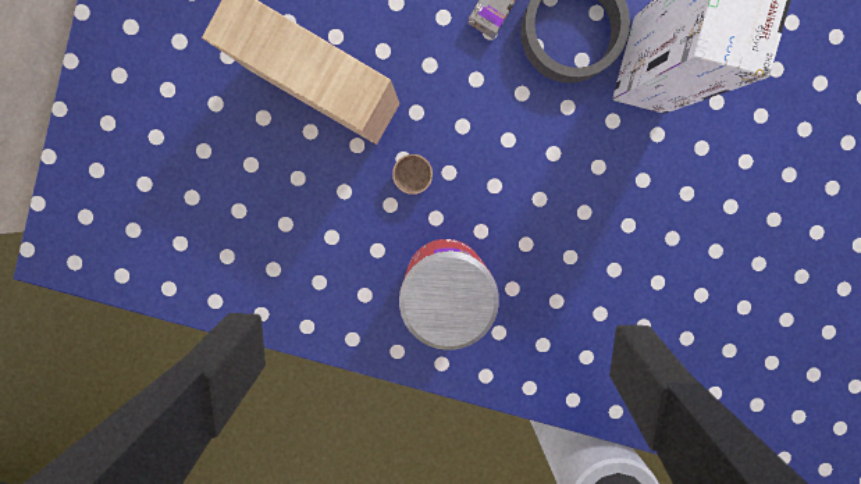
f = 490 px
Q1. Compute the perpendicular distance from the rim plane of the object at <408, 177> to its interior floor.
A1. approximately 1.8 centimeters

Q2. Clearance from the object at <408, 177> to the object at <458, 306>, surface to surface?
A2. approximately 4.6 centimeters

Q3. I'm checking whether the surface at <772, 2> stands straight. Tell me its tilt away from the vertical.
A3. approximately 90°

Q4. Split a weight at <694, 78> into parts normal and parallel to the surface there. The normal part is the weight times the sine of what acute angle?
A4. approximately 0°

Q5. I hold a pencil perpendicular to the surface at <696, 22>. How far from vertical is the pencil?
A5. approximately 89°

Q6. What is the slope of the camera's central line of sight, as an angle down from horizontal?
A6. approximately 84°

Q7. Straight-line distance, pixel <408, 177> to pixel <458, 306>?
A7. approximately 15.1 centimeters

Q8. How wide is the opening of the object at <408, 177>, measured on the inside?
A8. approximately 3.3 centimeters

